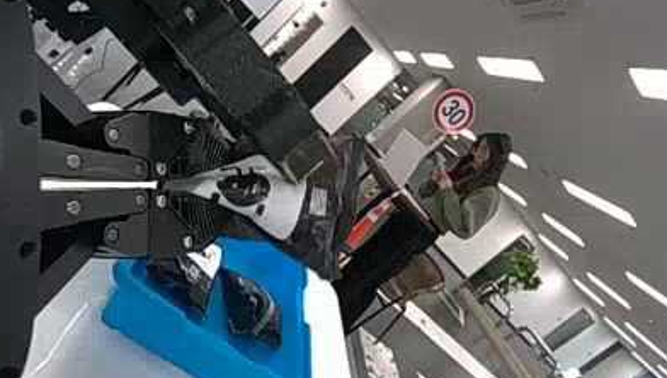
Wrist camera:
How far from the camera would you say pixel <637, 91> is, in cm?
265.7 centimeters.

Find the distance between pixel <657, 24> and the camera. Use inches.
84.3 inches.

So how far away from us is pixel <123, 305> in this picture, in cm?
33.8 centimeters.

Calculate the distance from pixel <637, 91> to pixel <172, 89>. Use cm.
347.7 centimeters.

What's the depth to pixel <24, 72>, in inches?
4.0 inches.

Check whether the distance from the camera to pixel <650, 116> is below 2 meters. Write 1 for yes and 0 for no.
0

